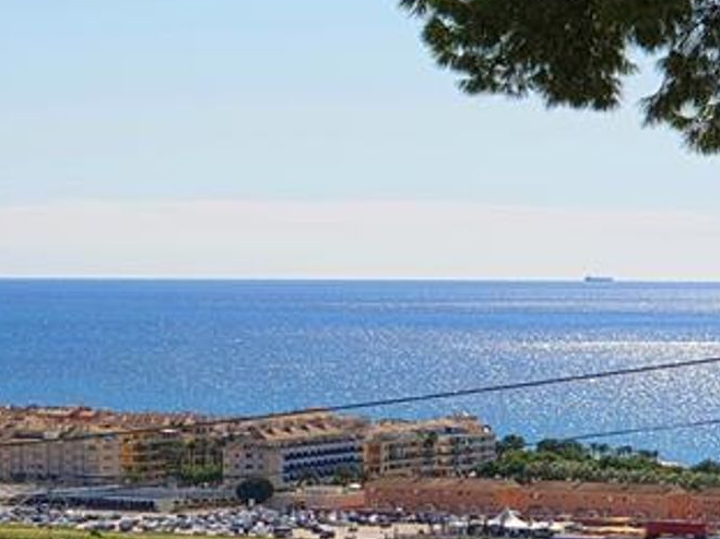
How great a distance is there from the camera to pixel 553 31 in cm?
864

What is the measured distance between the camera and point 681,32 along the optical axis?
28.8ft

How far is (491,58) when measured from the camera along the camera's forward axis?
29.1 ft

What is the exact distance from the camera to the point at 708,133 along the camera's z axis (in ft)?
30.9

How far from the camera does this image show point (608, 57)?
8.79 meters

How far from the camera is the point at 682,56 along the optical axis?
9.09m

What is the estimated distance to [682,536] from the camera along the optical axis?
3041 inches

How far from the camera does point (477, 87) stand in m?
8.99
